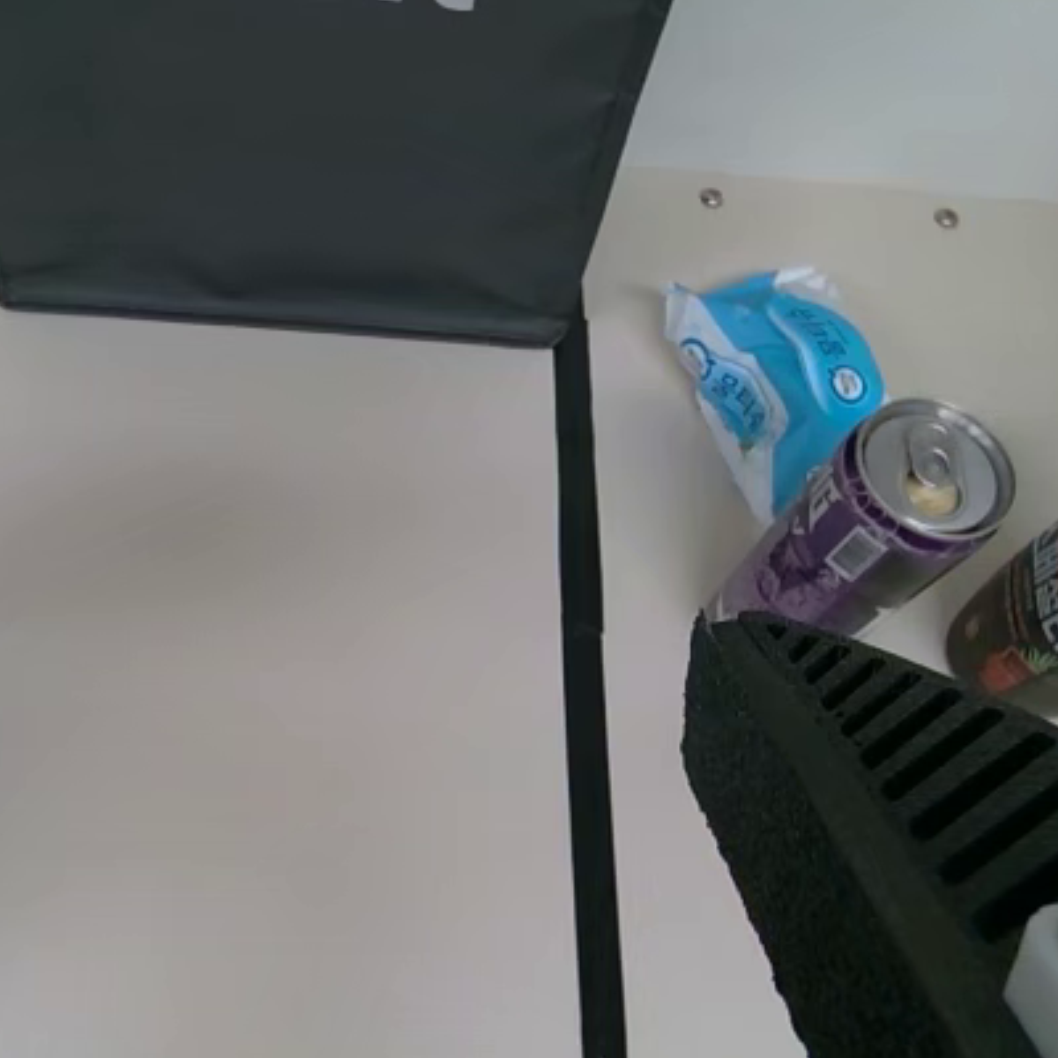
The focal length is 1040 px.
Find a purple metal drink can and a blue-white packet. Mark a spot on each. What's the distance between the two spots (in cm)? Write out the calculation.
Purple metal drink can: at (913, 493), depth ≈ 33.9 cm
Blue-white packet: at (784, 368), depth ≈ 47.0 cm
Difference in the image plane ≈ 6.7 cm
Depth difference = 47.0 − 33.9 = 13.1 cm
Total distance = √(difference in the image plane² + depth difference²) = √(6.7² + 13.1²) = 14.7 cm
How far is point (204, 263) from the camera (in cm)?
49.1
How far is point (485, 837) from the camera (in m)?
0.431
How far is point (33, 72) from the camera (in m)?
0.400
